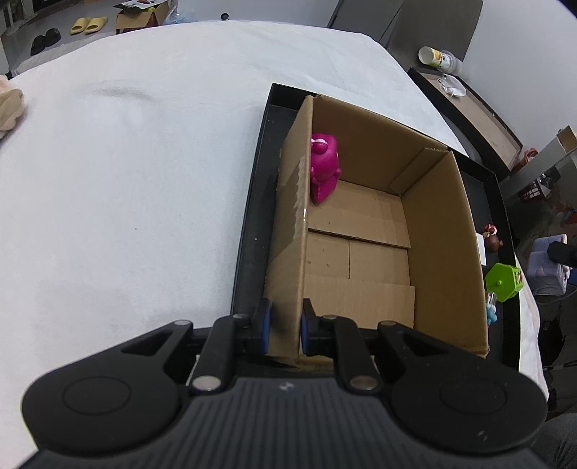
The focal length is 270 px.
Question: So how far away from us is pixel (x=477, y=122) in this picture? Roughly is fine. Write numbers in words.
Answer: twenty-two inches

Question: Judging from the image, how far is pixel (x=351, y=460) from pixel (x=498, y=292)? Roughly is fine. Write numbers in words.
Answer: fifteen inches

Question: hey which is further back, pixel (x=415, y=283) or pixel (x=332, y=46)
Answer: pixel (x=332, y=46)

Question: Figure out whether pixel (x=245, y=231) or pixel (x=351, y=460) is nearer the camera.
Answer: pixel (x=351, y=460)

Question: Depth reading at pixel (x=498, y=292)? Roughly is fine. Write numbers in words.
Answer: eleven inches

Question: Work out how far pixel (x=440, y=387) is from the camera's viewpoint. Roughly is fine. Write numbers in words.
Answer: two inches

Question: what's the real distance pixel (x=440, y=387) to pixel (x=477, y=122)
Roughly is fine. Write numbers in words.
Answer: thirty-one inches

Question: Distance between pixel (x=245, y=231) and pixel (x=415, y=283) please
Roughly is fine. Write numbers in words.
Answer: seven inches

